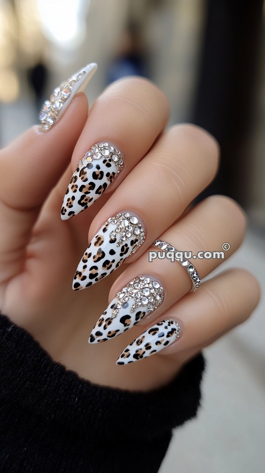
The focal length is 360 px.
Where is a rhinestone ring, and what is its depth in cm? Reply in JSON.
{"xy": [182, 263], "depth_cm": 10.5}
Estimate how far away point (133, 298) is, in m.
0.100
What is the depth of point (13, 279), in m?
0.123
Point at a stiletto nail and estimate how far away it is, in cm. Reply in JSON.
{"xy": [92, 179], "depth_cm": 9.9}
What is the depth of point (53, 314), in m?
0.125
